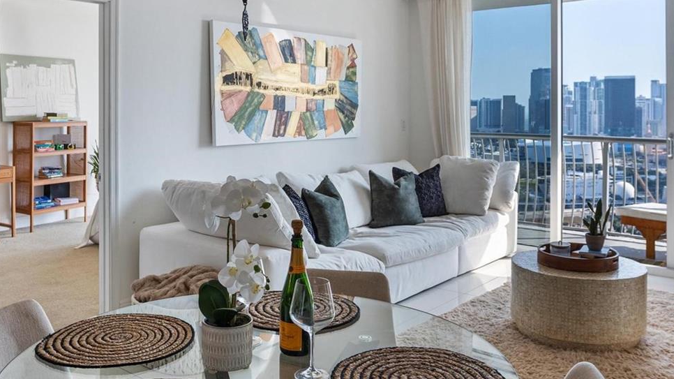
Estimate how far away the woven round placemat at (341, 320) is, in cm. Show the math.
Endpoints: (249, 311), (360, 313)
Physical size ≈ 34.2 cm
Size in the image = sqrt((360 - 249)^2 + (313 - 311)^2) = 111 px
Focal length ≈ 620 px
Distance from the camera = focal length * physical size / size in the image = 620 * 34.2 / 111 = 191.0 cm
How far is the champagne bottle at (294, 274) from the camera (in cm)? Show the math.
Endpoints: (294, 219), (292, 356)
Physical size ≈ 34.5 cm
Size in the image = sqrt((294 - 292)^2 + (356 - 219)^2) = 137 px
Distance from the camera = focal length * physical size / size in the image = 620 * 34.5 / 137 = 156.1 cm
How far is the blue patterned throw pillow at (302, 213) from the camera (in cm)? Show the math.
Endpoints: (285, 184), (318, 241)
Physical size ≈ 43.8 cm
Size in the image = sqrt((318 - 285)^2 + (241 - 184)^2) = 66 px
Distance from the camera = focal length * physical size / size in the image = 620 * 43.8 / 66 = 411.5 cm
